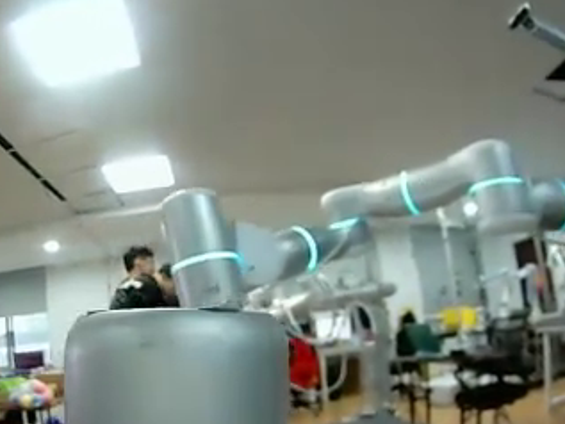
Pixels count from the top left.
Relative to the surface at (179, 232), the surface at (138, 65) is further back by 1.57 m.
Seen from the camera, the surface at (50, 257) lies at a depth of 4.40 m.
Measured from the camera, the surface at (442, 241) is 5.13 m away.
